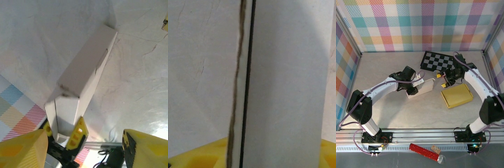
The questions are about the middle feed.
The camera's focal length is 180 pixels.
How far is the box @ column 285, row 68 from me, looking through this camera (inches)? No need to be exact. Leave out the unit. 2
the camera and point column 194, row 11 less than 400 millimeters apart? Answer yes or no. Yes
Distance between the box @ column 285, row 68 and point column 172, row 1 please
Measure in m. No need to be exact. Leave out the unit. 0.19
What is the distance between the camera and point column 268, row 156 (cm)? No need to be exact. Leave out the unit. 6
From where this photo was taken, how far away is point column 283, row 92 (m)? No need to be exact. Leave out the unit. 0.05
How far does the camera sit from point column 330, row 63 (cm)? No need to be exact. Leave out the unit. 18
